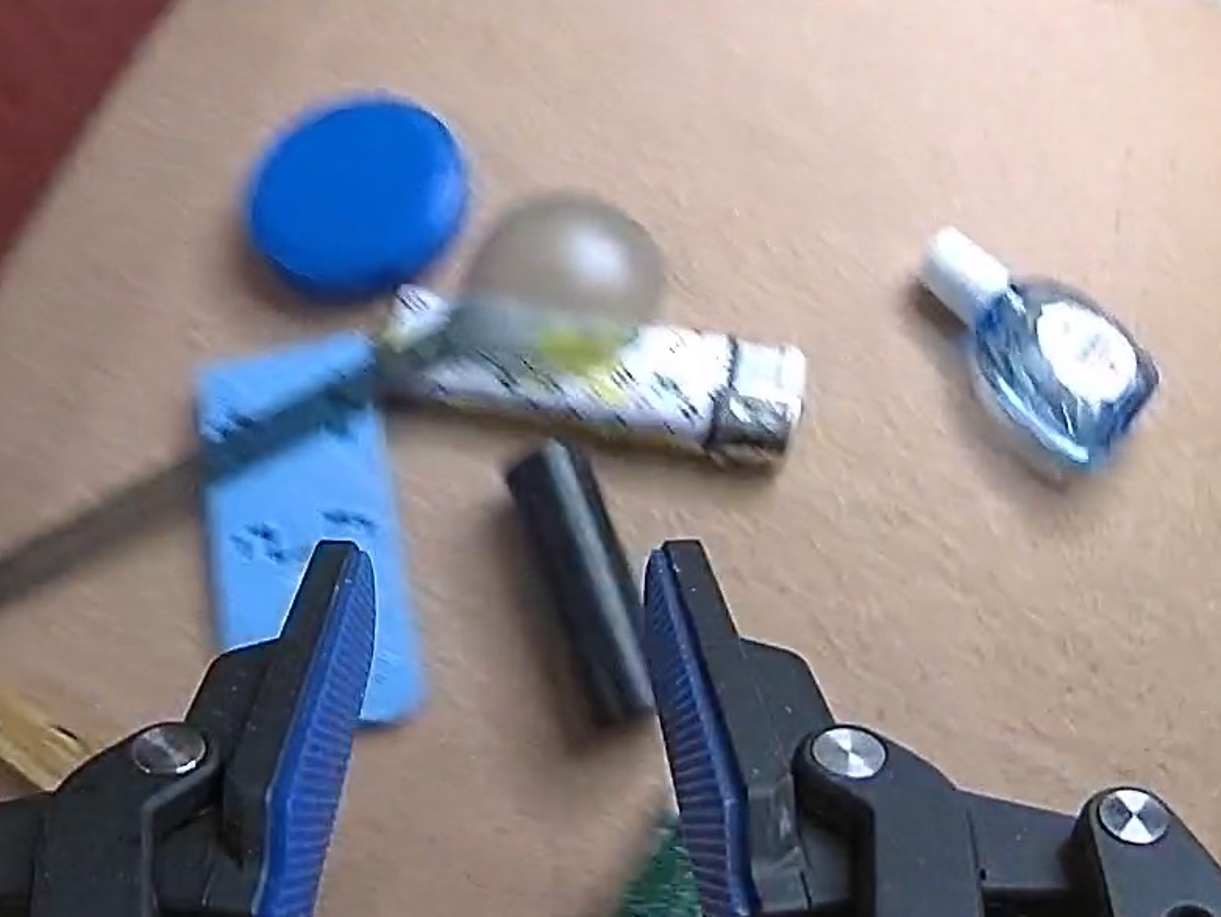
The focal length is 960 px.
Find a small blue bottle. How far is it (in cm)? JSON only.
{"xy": [1046, 361], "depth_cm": 16.3}
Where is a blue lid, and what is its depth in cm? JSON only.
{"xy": [356, 197], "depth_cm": 20.7}
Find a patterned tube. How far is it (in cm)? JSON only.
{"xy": [611, 391], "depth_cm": 18.0}
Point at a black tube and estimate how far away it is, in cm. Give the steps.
Pixel: (581, 586)
Endpoints: (537, 447), (641, 720)
Apparent size = √((641 − 537)² + (720 − 447)²) = 292 px
Real size ≈ 5.2 cm
Depth = focal length × real size / apparent size = 960 × 5.2 / 292 = 17.1 cm
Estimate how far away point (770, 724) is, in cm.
8.1
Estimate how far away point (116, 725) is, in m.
0.170
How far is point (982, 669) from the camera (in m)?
0.154
